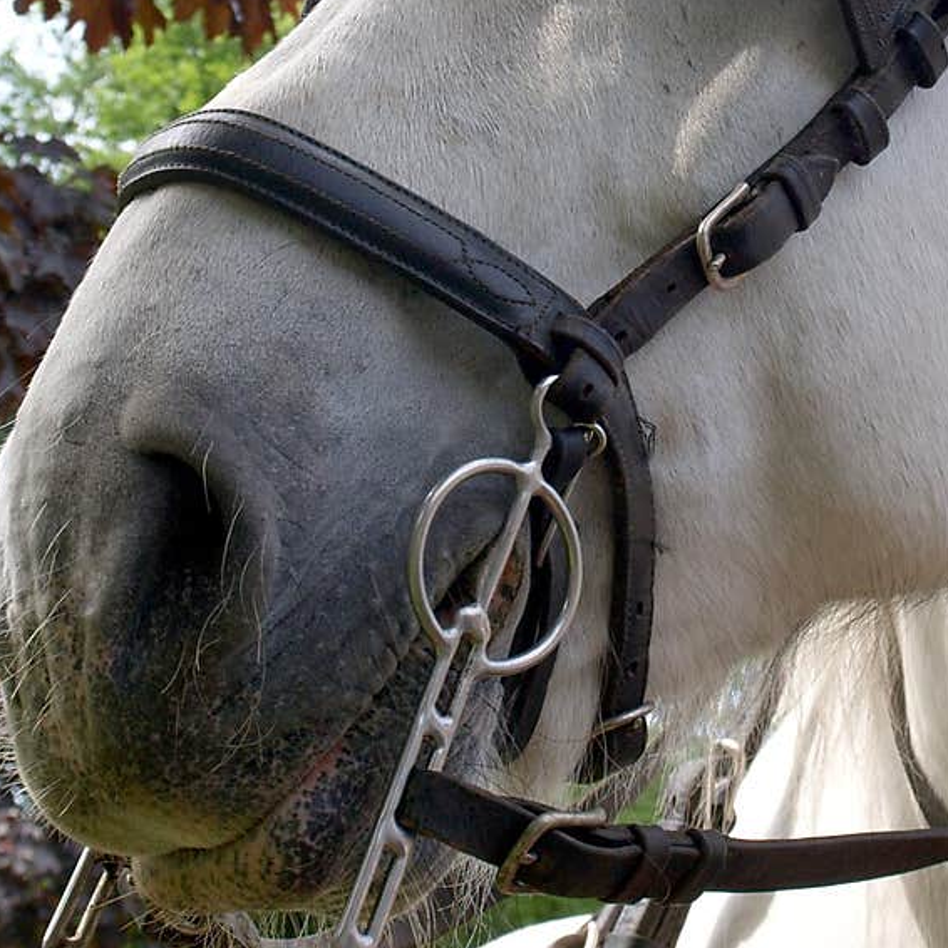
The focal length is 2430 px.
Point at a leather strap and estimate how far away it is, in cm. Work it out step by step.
Pixel: (479, 302)
Edges: (230, 109), (642, 746)
Size in pixels = sqrt((642 - 230)^2 + (746 - 109)^2) = 759 px
Actual size: about 26.2 cm
Depth = focal length * actual size / size in pixels = 2430 * 26.2 / 759 = 83.9 cm
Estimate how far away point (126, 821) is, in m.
0.821
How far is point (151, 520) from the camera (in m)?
0.809
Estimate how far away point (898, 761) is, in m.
1.086
